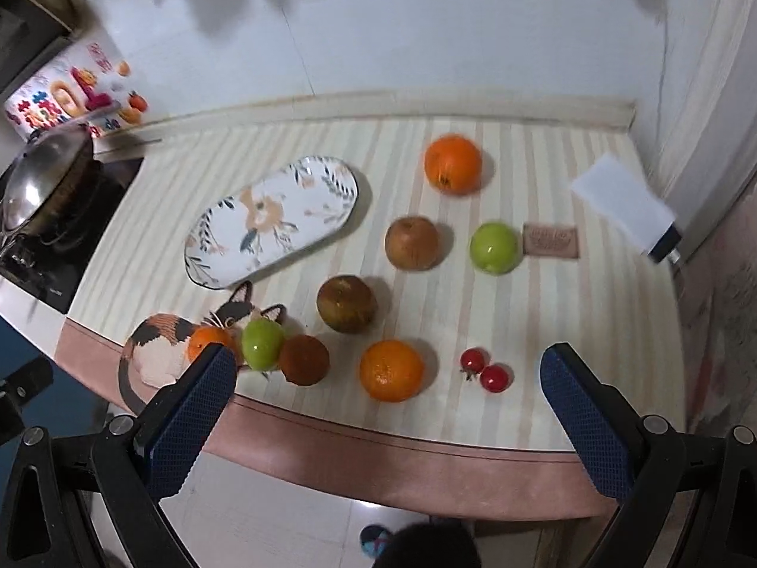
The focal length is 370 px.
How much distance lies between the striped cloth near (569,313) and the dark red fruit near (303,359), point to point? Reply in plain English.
Somewhere around 29.7 cm.
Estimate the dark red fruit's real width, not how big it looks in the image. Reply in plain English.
Just about 5.3 cm.
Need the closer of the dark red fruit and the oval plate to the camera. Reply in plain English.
It looks like the dark red fruit is nearer.
